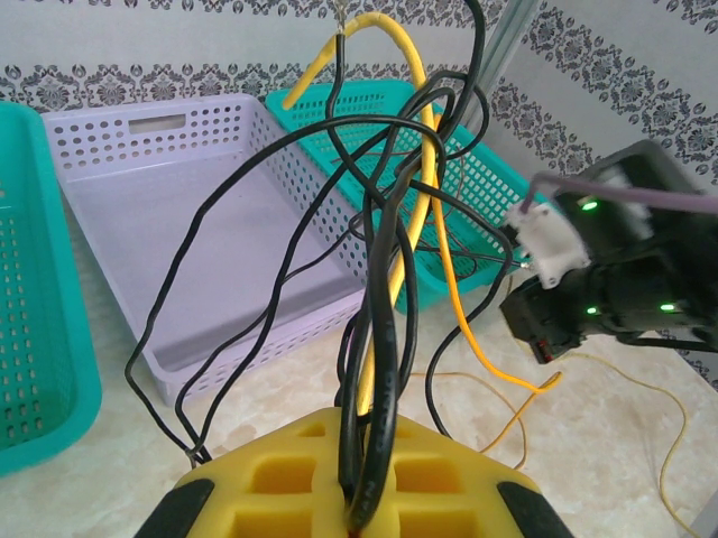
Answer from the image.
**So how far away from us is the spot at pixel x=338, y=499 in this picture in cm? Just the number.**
6.0

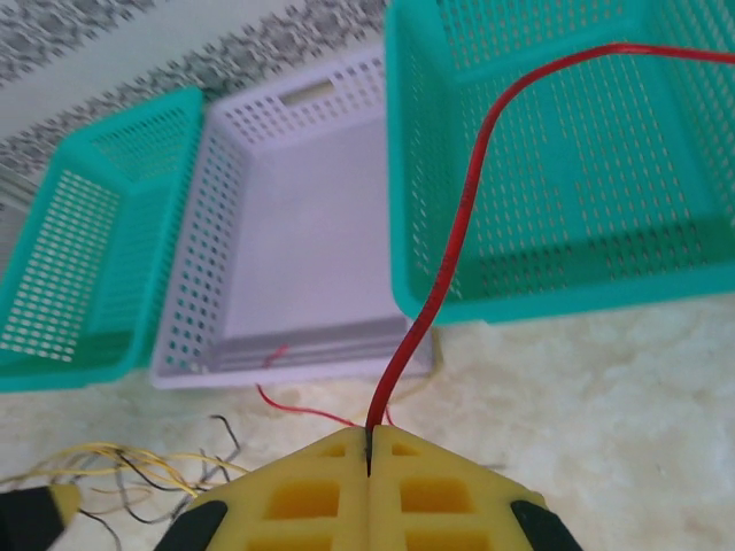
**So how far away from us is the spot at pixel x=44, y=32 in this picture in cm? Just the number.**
54.0

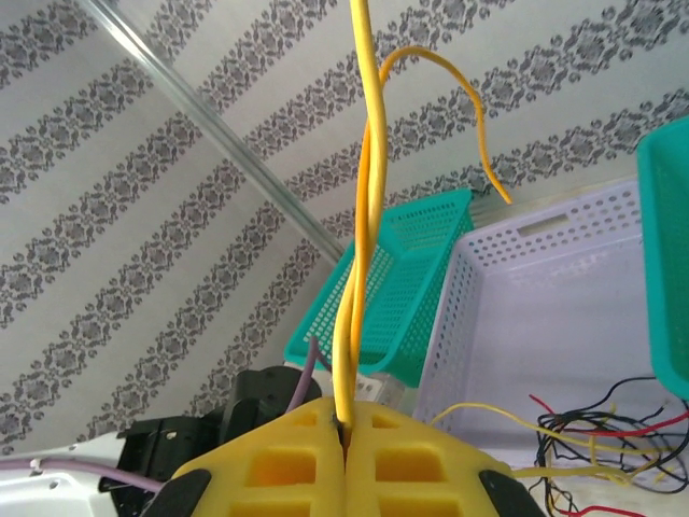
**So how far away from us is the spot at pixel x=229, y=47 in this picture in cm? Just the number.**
77.5

